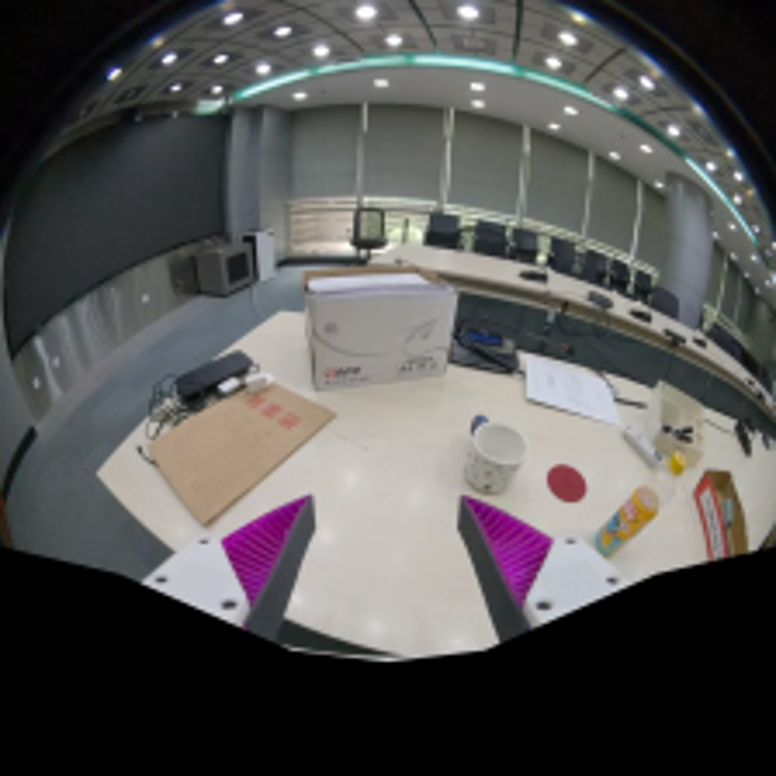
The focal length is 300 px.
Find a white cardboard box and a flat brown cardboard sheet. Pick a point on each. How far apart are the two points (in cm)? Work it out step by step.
White cardboard box: at (375, 330), depth ≈ 61.9 cm
Flat brown cardboard sheet: at (237, 448), depth ≈ 51.3 cm
Difference across the image ≈ 34.8 cm
Depth difference = 61.9 − 51.3 = 10.6 cm
Total distance = √(difference across the image² + depth difference²) = √(34.8² + 10.6²) = 36.4 cm
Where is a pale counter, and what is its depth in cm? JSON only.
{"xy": [382, 486], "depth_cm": 48.0}
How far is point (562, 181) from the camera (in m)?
3.695
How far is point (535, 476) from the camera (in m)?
0.501
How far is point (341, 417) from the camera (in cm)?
61.7
